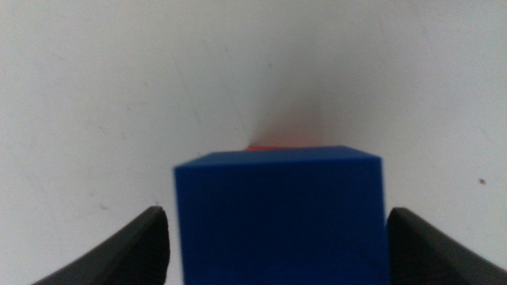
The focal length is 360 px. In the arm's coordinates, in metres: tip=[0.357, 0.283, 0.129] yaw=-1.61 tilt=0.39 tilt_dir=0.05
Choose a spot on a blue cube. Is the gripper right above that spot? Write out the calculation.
Blue cube: at (282, 214)
Going straight down, the gripper lands at: (270, 240)
Offset right in the image ~ 0.005 m
Offset up in the image ~ 0.009 m
Image right, in the arm's axes = (cos(yaw), sin(yaw)) = (cos(-1.61), sin(-1.61)) = (-0.039, -0.999)
Image up, in the arm's axes = (-sin(yaw), cos(yaw)) = (0.999, -0.039)
Move = offset right * image right + offset up * image up = 0.005 * (-0.039, -0.999) + 0.009 * (0.999, -0.039) = (0.009, -0.005) m
Goal = tip + move = (0.357, 0.283) + (0.009, -0.005) = (0.366, 0.278) m
Length of the move = sqrt(0.009**2 + (-0.005)**2) = 0.010 m
Lined up (within 0.02 m)? 0.010 < 0.02, so yes
